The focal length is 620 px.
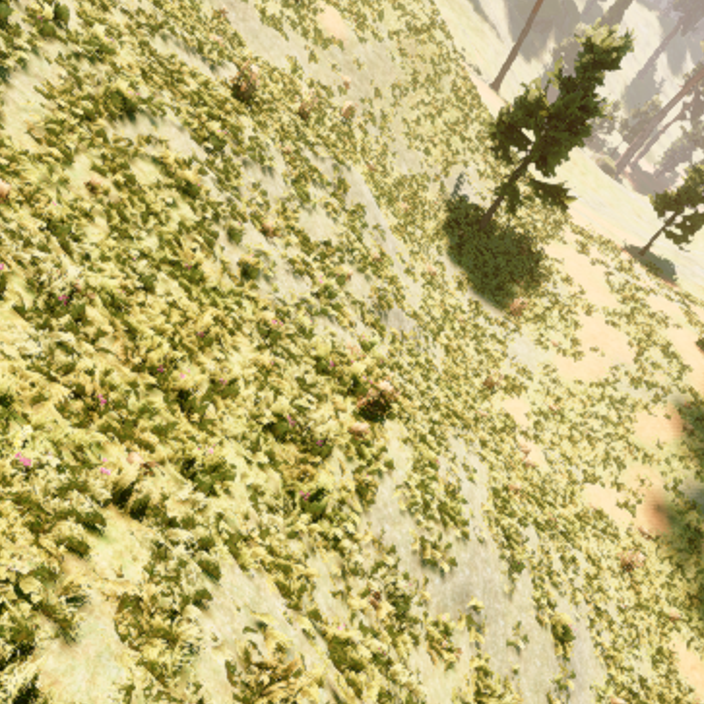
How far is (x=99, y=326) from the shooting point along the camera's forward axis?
6879 millimetres

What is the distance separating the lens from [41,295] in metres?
6.56

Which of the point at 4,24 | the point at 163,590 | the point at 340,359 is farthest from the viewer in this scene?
the point at 340,359

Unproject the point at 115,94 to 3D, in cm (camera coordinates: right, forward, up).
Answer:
(-398, 1092, 417)

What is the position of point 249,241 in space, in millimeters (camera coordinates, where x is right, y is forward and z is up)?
(-1961, 11973, 1961)

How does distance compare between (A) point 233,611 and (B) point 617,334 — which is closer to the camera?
(A) point 233,611

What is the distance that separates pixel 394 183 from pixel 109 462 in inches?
895

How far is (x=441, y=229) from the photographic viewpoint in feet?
92.9

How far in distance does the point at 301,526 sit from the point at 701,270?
41.1 metres

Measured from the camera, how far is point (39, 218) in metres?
7.99

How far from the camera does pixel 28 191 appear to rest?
8.03 meters

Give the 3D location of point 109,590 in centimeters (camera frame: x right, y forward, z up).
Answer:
(-159, 376, -156)

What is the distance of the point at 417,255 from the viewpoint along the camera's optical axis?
77.8 feet

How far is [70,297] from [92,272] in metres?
0.72

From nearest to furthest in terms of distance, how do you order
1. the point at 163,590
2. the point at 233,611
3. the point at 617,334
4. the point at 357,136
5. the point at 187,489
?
the point at 163,590 → the point at 233,611 → the point at 187,489 → the point at 357,136 → the point at 617,334

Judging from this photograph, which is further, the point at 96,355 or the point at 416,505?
the point at 416,505

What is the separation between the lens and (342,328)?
13.5m

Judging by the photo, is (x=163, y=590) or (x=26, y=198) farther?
(x=26, y=198)

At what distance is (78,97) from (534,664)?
13.0 metres

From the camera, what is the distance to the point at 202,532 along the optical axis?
5206 mm

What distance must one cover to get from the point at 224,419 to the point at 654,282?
30922mm

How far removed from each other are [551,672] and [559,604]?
2159mm

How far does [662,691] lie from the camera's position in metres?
16.2
